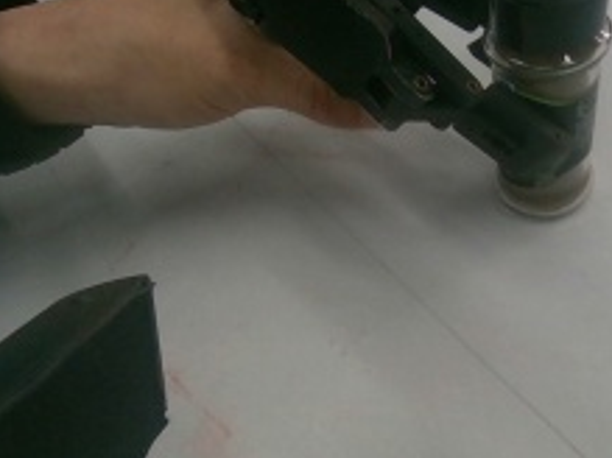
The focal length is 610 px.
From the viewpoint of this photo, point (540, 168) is 21.4 centimetres away.
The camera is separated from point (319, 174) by 29.4 centimetres.
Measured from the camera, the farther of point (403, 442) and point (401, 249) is point (401, 249).
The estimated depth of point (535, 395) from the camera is 19.8 centimetres.
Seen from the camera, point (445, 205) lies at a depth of 26.2 centimetres.
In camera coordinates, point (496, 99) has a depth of 19.5 centimetres.
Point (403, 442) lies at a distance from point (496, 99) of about 12.0 centimetres.
